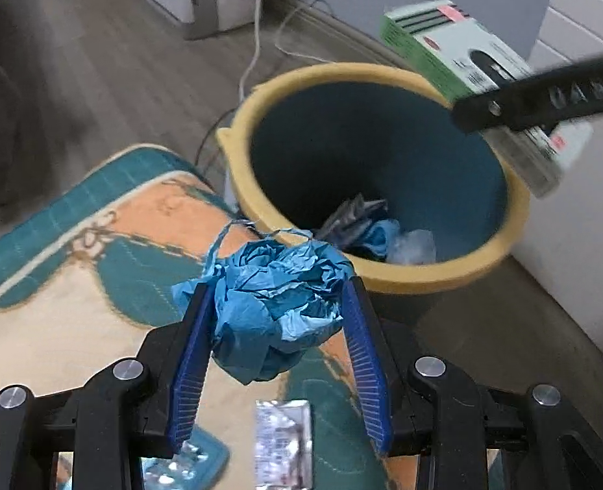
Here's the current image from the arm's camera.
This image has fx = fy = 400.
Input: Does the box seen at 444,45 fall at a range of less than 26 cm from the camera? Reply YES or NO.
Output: YES.
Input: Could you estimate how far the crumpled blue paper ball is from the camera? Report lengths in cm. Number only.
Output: 11.8
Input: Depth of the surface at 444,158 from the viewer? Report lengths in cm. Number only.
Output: 41.0
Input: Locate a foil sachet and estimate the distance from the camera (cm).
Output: 283,448, 20.4 cm
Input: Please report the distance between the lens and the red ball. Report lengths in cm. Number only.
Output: Not in the image.
